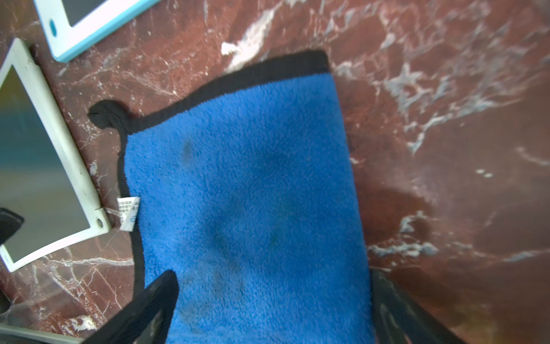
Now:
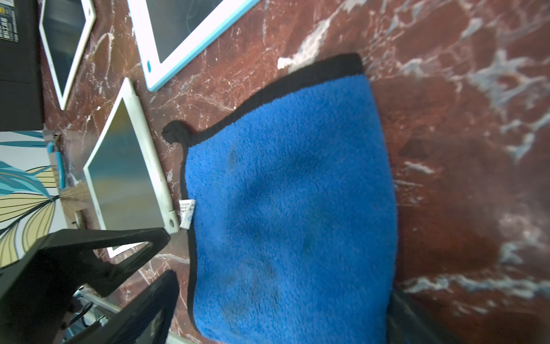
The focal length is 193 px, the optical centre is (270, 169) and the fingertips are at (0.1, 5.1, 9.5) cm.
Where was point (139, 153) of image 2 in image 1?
[46, 138]
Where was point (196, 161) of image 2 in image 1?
[139, 153]
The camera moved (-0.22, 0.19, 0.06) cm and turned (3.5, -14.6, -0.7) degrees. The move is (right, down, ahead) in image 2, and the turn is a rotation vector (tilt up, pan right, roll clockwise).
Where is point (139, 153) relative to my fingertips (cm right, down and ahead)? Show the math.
Same point in image 1: (46, 138)
Lens distortion: small
Without the rotation = (46, 138) rotated by (-3.5, 14.6, 0.7) degrees = (138, 153)
Parallax in x = 138 - 139 = -1 px, too small to triangulate
Depth ≈ 20.9 cm
Right of the camera = (x - centre x) · depth / focal length = (139 - 270) · 20.9 / 193 = -14.2 cm
Down from the camera = (y - centre y) · depth / focal length = (153 - 169) · 20.9 / 193 = -1.7 cm
From the fingertips = (right, down, depth) - fingertips = (-14.2, -1.7, 20.9) - (0.1, 5.1, 9.5) = (-14.3, -6.8, 11.4) cm
Would closing now pinch that exact spot? no
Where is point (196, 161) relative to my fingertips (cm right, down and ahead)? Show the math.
Same point in image 1: (139, 153)
Lens distortion: small
Without the rotation = (139, 153) rotated by (-3.5, 14.6, 0.7) degrees = (202, 165)
Parallax in x = 202 - 196 = 6 px, too small to triangulate
Depth ≈ 14.6 cm
Right of the camera = (x - centre x) · depth / focal length = (196 - 270) · 14.6 / 193 = -5.6 cm
Down from the camera = (y - centre y) · depth / focal length = (161 - 169) · 14.6 / 193 = -0.6 cm
From the fingertips = (right, down, depth) - fingertips = (-5.6, -0.6, 14.6) - (0.1, 5.1, 9.5) = (-5.7, -5.7, 5.1) cm
Would closing now pinch that exact spot? no
